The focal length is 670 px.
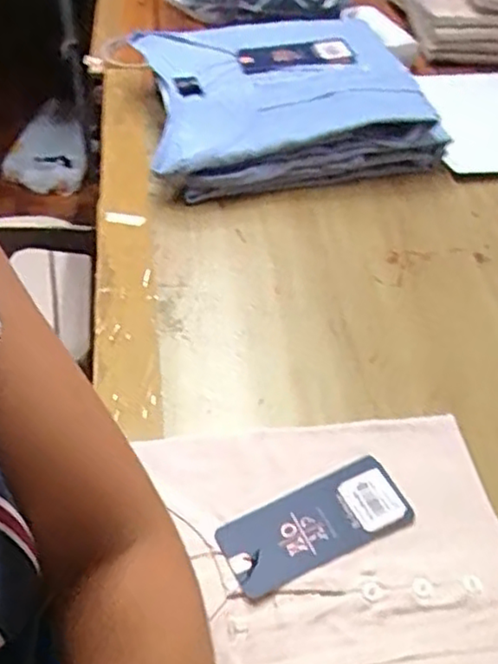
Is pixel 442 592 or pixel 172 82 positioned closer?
pixel 442 592

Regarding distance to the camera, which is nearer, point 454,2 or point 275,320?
point 275,320

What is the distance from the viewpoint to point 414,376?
0.518 meters

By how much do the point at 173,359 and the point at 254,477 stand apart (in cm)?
12.3

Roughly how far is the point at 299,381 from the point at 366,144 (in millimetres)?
267

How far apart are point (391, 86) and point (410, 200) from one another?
0.114 metres

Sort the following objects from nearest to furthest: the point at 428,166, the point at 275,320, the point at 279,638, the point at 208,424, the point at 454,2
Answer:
the point at 279,638 → the point at 208,424 → the point at 275,320 → the point at 428,166 → the point at 454,2

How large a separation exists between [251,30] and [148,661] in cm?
69.1

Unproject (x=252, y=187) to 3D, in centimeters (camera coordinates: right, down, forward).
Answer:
(0.3, -13.8, 63.6)

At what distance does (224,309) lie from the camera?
552 mm

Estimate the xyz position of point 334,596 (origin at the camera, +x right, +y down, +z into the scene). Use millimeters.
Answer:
(49, 152, 386)

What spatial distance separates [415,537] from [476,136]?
26.44 inches

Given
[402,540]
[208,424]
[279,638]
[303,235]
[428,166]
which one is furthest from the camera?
[428,166]

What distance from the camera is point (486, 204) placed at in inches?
25.92

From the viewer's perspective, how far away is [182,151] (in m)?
0.610

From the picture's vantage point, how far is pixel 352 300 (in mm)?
576

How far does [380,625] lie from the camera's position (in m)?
0.377

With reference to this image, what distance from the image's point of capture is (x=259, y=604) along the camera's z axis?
14.99 inches

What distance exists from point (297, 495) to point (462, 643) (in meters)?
0.123

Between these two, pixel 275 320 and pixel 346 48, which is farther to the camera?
pixel 346 48

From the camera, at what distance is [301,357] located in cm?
52.5

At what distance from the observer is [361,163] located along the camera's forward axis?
0.652 metres

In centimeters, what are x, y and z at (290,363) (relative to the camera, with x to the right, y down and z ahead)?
(3.3, 2.5, 52.1)
